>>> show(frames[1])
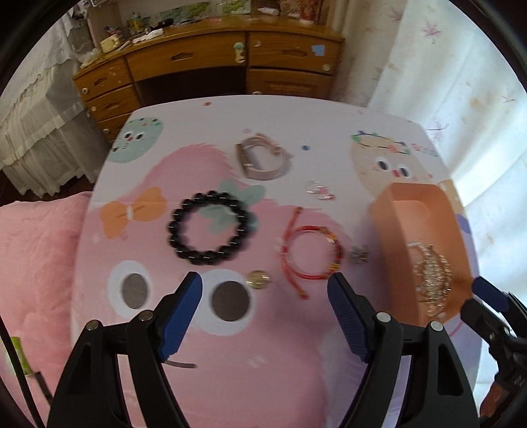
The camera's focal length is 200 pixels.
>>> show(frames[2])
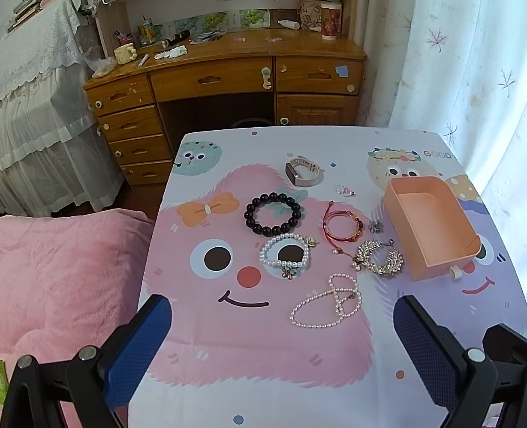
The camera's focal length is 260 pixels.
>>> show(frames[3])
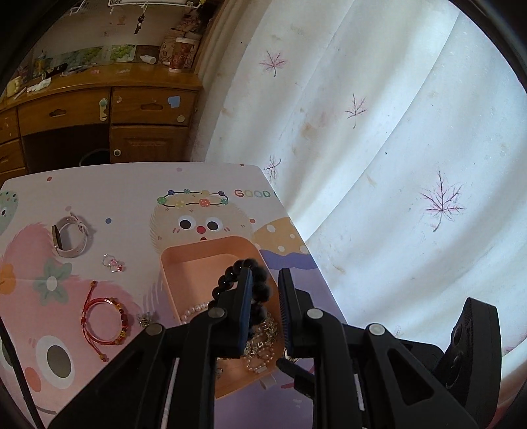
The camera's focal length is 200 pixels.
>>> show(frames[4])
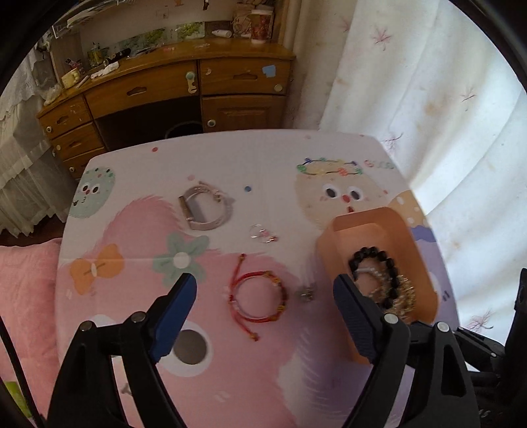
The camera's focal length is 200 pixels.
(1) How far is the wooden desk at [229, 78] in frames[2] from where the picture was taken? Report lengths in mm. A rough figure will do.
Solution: About 913 millimeters.
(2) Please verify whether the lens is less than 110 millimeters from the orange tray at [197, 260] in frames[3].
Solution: Nope.
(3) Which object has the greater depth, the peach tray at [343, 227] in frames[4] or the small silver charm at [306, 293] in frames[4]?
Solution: The peach tray.
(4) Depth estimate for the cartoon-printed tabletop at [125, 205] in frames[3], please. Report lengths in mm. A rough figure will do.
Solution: About 277 millimeters.
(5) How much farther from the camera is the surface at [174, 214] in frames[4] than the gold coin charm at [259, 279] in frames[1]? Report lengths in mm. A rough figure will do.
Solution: 61 millimeters.
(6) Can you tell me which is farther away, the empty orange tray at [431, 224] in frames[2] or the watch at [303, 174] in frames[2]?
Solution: The watch.
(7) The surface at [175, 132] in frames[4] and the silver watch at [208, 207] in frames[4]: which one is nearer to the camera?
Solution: The silver watch at [208, 207] in frames[4].
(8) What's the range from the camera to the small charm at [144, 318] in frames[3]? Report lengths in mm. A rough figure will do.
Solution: About 195 millimeters.
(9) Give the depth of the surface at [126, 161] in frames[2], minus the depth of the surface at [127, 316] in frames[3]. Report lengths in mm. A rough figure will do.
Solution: 1043 millimeters.
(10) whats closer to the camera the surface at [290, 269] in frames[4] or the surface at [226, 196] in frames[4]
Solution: The surface at [290, 269] in frames[4].
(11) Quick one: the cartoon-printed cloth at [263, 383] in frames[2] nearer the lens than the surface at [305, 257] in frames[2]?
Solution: Yep.
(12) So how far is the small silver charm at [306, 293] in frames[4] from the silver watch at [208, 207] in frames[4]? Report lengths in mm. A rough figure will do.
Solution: About 171 millimeters.
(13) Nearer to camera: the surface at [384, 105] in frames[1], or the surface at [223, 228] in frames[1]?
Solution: The surface at [223, 228] in frames[1].
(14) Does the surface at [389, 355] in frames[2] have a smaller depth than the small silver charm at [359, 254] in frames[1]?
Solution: Nope.
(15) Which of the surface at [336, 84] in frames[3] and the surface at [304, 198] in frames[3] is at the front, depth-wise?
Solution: The surface at [336, 84] in frames[3].
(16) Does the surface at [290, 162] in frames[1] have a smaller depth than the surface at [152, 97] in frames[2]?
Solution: Yep.
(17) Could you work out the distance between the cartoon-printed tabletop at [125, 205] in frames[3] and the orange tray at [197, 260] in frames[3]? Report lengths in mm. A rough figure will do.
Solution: About 156 millimeters.
